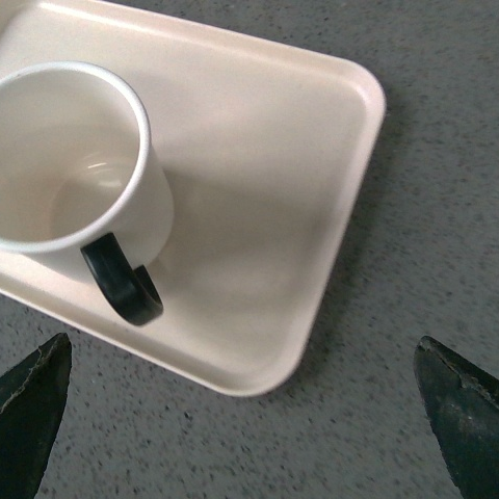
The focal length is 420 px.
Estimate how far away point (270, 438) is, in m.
0.215
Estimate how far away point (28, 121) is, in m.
0.206
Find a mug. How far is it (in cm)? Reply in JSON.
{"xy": [55, 179], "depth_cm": 25.8}
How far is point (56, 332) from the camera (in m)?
0.246
